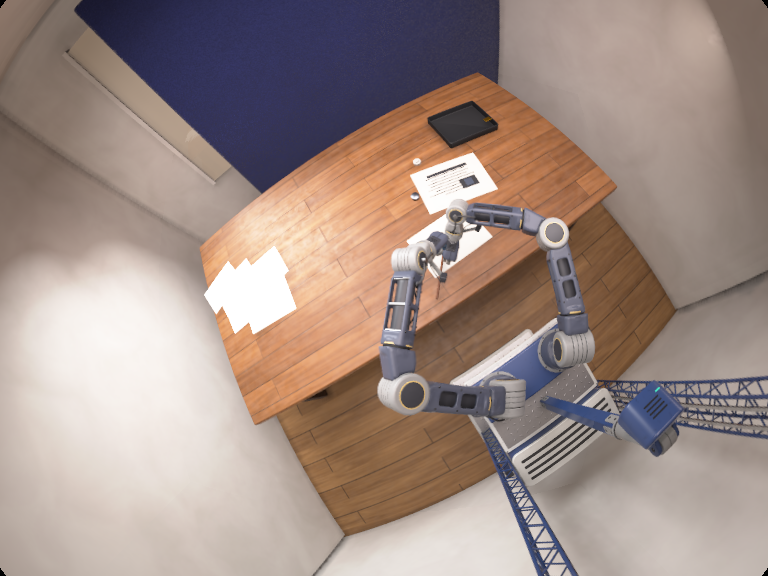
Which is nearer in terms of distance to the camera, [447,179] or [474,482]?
[447,179]

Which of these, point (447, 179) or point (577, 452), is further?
point (447, 179)

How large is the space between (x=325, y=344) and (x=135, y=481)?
1.11 metres

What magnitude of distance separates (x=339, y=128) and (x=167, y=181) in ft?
4.53

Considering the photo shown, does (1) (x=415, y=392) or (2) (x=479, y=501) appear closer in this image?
(1) (x=415, y=392)

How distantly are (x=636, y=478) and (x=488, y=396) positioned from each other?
0.76m

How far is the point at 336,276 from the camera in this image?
131.4cm

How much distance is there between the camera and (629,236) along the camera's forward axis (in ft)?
5.47

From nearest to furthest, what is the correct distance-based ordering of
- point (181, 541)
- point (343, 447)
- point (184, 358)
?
1. point (181, 541)
2. point (184, 358)
3. point (343, 447)

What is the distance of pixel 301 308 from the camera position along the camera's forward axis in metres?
1.31

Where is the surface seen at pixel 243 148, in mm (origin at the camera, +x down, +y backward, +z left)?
(-880, -1510, 886)

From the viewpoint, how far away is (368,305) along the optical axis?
1240 mm

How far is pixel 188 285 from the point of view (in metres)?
1.85

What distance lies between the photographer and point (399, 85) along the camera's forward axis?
167.1 centimetres

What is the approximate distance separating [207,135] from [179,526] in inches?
79.42

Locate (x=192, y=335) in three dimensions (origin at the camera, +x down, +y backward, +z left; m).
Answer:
(0.321, -1.621, 1.295)

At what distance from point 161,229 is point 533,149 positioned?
104.88 inches

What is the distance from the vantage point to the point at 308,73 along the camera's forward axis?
130.2 centimetres

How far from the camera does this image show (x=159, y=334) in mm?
1329

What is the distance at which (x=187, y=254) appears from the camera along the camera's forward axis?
2020 mm

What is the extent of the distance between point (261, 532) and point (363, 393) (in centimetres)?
114.9

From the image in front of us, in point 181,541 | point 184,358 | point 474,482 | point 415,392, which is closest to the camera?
point 415,392

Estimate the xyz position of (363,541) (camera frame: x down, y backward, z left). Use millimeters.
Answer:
(1707, -1393, 138)
